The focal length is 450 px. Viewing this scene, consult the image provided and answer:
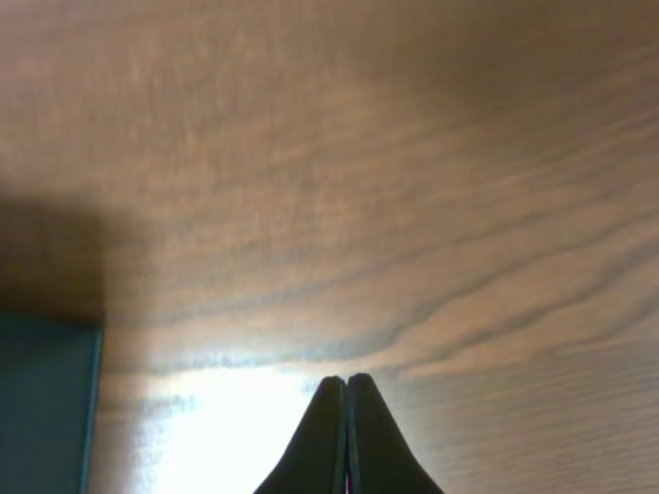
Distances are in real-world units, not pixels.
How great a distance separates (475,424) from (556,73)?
0.554ft

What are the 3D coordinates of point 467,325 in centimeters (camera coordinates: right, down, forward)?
(6.6, 3.8, 21.1)

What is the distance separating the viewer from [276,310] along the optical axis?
8.67 inches

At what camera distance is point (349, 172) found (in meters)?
0.211

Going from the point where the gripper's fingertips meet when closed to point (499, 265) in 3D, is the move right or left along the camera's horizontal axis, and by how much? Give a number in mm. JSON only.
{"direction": "right", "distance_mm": 77}

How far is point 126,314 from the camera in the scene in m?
0.229

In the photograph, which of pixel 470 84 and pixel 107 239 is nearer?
pixel 470 84

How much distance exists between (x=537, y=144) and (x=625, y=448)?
150 millimetres

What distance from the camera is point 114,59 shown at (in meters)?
0.219

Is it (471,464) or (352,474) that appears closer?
(352,474)

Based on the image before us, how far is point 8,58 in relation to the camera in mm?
225

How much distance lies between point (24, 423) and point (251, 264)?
114 mm

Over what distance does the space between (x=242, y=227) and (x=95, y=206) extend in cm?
7.6

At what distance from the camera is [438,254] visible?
0.209 meters

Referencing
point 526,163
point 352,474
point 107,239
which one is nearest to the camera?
point 352,474

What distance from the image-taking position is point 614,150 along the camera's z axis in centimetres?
19.7

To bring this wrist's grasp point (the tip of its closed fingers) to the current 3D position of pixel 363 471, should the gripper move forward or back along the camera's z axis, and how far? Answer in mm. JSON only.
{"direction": "back", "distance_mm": 36}

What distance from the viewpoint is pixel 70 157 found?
225 mm

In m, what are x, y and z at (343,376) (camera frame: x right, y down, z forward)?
(0.007, 0.064, 0.219)

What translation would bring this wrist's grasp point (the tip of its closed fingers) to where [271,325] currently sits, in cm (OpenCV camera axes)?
(-3.1, 0.5, 12.6)

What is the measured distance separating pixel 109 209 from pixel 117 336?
0.214 ft

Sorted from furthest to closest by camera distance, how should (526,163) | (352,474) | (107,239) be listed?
(107,239) > (526,163) > (352,474)

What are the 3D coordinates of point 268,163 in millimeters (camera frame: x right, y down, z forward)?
(-29, -40, 215)

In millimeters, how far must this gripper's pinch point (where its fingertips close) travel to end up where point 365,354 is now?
124

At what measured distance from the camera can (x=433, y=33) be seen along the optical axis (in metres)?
0.202

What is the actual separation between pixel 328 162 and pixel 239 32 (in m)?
0.075

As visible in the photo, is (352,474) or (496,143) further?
(496,143)
